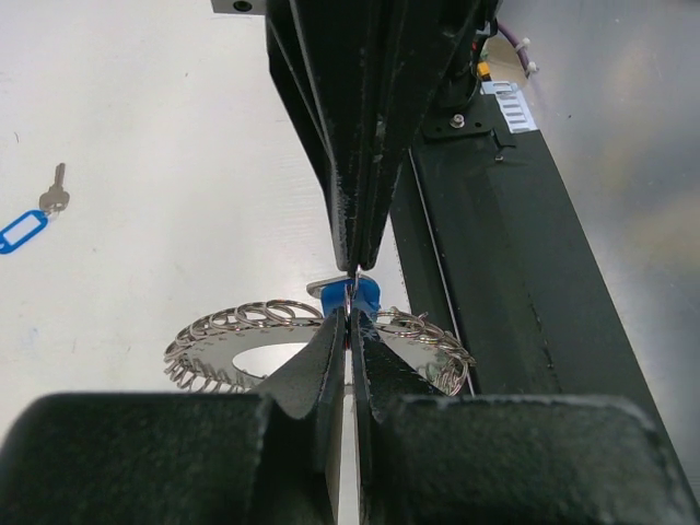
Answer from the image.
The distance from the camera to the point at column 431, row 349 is 186 mm.
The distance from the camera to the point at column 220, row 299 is 349 mm.
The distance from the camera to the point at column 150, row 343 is 333 mm.
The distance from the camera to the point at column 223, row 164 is 403 mm.
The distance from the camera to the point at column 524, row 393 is 322 mm.
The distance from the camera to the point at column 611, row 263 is 366 mm.
